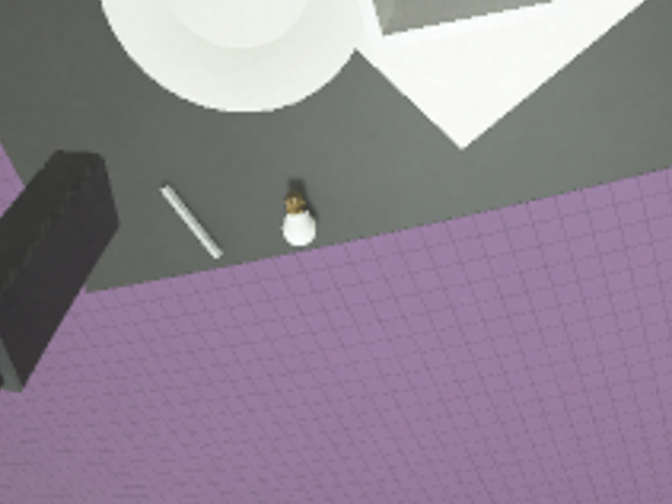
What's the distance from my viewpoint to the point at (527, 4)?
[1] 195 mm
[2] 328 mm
[2]
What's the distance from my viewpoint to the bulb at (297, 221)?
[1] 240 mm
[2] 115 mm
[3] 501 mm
[3]
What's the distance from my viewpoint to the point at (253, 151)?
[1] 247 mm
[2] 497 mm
[2]
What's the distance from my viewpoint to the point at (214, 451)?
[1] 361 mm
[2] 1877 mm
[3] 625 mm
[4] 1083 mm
[2]
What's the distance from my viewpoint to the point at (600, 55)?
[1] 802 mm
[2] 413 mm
[2]
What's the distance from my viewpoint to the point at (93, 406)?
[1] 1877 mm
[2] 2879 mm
[1]
